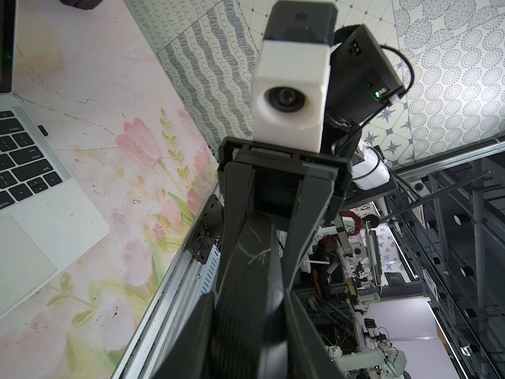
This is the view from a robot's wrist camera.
If the gripper moves 14 inches in the direction it points, is it still short of the laptop, or not? True or false?
false
From the jaws, how far left or right is the laptop?
left: 10.5 inches
